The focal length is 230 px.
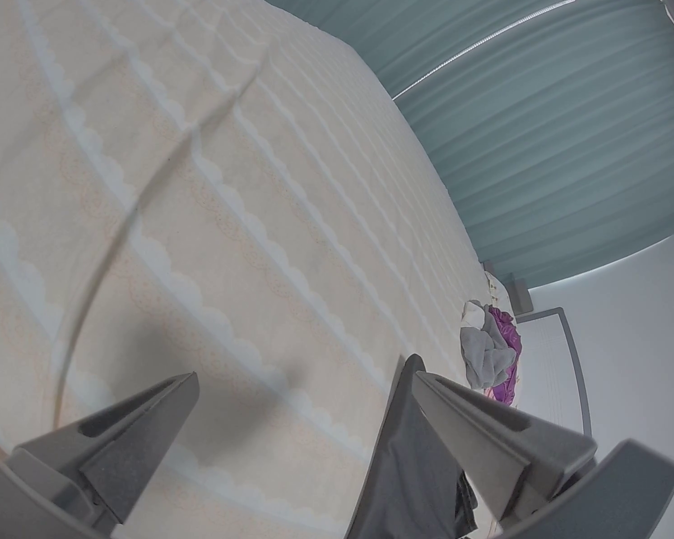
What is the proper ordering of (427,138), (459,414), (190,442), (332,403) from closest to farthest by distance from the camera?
(459,414) → (190,442) → (332,403) → (427,138)

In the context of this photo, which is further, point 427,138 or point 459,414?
point 427,138

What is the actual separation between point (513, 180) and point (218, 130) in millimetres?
1696

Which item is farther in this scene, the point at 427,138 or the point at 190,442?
the point at 427,138

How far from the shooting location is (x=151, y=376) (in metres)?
0.094

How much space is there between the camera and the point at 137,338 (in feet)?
0.309

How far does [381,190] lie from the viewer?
0.408m

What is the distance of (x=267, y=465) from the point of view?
0.125 m

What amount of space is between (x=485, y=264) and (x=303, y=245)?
1.882 metres

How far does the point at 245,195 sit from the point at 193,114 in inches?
3.49

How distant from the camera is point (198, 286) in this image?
13.1 cm

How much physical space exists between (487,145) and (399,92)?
24.48 inches

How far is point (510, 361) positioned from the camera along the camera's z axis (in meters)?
0.526

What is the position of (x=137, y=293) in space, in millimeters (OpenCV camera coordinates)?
(-109, 14, 101)

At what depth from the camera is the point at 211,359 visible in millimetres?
123

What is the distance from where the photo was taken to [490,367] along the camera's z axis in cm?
49.9

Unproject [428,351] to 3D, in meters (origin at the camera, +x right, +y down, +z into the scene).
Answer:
(0.152, 0.133, 0.366)

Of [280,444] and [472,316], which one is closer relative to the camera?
[280,444]

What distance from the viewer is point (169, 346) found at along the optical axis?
0.107 meters

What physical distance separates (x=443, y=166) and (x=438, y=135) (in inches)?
7.95

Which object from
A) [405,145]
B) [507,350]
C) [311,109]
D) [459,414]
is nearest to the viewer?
[459,414]

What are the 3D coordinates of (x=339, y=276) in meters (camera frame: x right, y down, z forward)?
(0.002, 0.007, 0.242)

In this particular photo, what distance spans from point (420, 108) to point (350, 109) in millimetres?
1117
